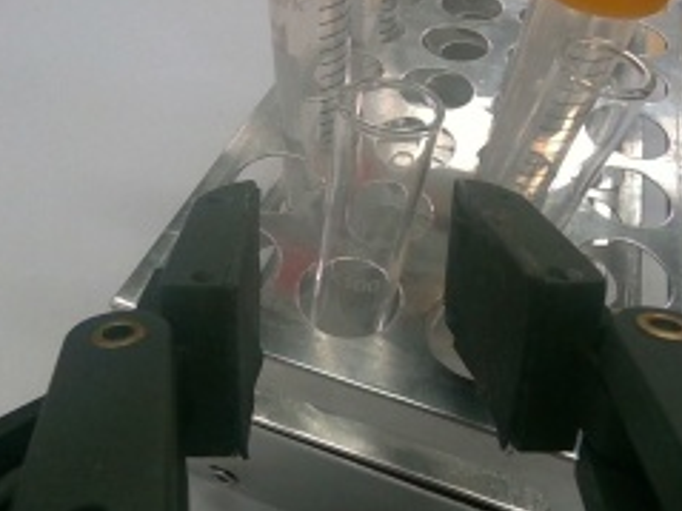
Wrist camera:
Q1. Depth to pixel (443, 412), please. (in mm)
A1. 101 millimetres

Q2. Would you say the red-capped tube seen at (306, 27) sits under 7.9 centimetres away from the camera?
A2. no

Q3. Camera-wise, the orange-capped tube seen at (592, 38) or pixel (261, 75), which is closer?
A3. the orange-capped tube seen at (592, 38)

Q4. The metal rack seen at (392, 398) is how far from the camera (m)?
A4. 0.102 metres

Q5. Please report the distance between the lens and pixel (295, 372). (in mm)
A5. 106 millimetres

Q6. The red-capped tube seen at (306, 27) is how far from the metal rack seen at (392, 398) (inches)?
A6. 2.8 inches

